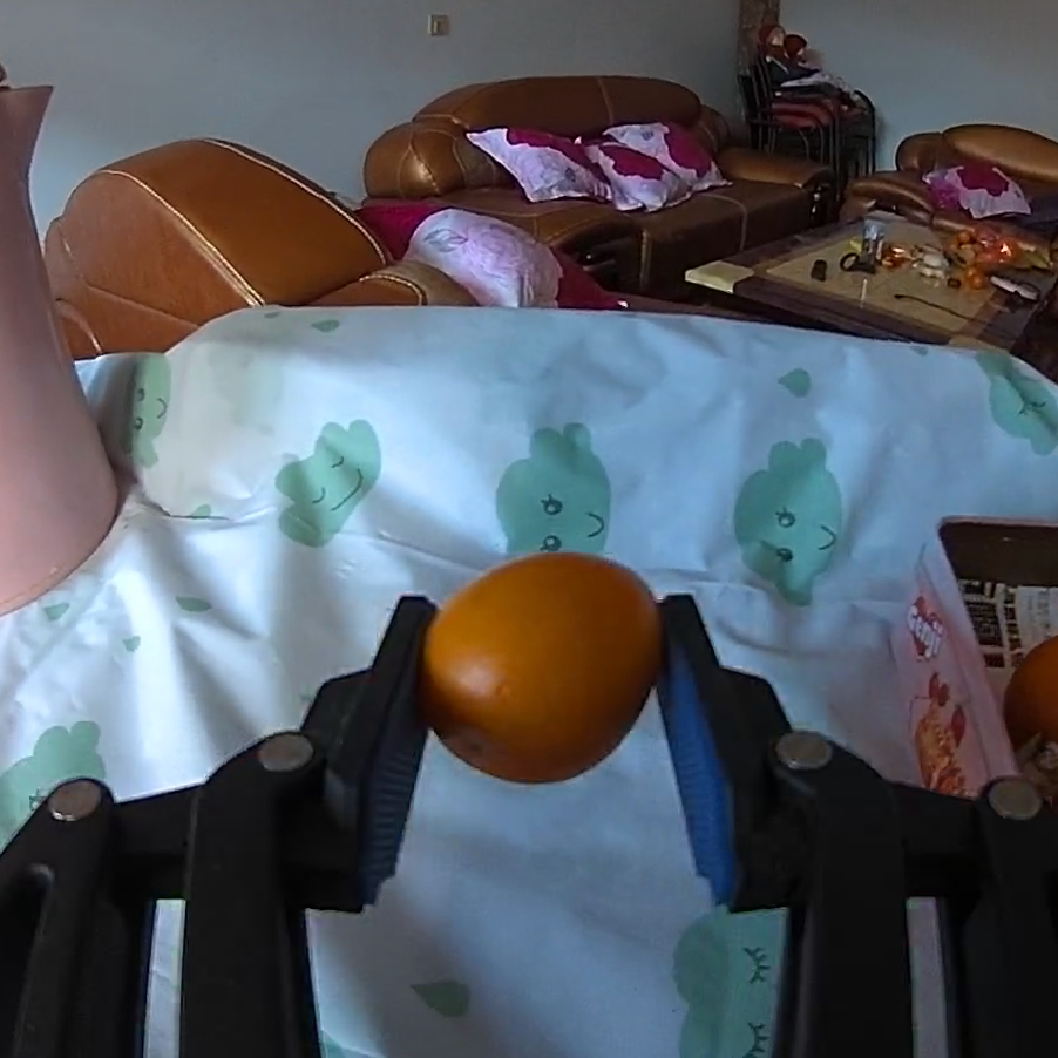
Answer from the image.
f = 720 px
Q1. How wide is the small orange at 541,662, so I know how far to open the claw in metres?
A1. 0.035 meters

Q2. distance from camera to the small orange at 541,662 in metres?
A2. 0.095 meters

